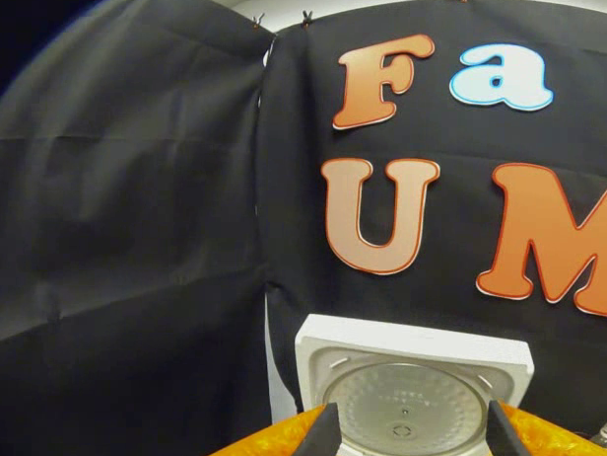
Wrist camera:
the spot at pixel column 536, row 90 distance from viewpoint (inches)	19
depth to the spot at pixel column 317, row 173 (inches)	36
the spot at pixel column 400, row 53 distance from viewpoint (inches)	28
